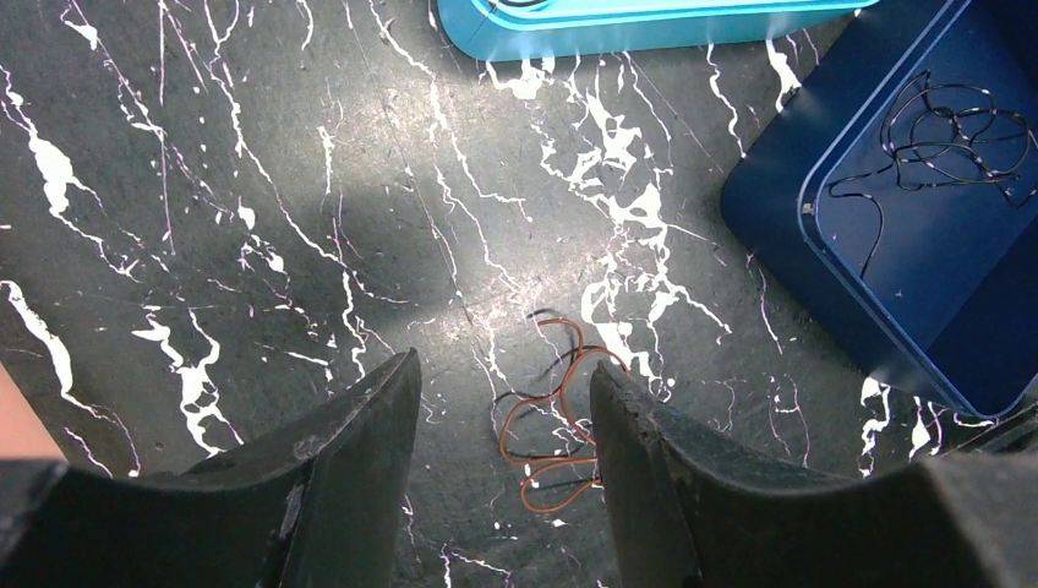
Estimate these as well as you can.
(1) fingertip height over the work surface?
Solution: The fingertips are 10.3 cm off the work surface.
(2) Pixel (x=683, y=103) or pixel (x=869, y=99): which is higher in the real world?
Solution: Of pixel (x=683, y=103) and pixel (x=869, y=99), pixel (x=869, y=99) is higher.
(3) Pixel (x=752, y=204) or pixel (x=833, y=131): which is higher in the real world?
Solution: Of pixel (x=752, y=204) and pixel (x=833, y=131), pixel (x=833, y=131) is higher.
